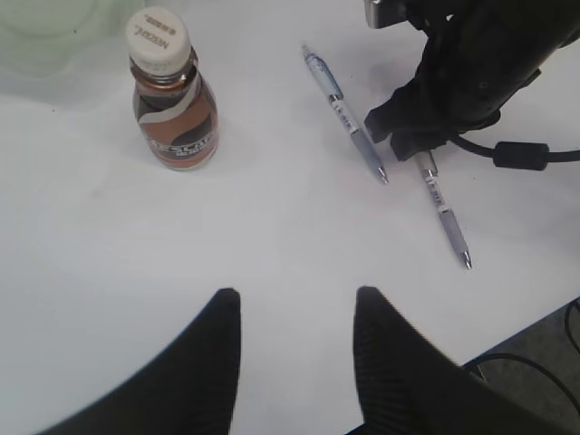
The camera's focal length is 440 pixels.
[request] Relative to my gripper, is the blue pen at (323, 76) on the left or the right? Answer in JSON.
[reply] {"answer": "right"}
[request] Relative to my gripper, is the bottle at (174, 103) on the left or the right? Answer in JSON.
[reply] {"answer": "left"}
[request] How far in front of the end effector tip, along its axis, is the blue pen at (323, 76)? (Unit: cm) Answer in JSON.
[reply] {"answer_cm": 33}
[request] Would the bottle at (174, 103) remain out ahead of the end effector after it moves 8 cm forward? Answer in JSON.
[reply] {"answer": true}
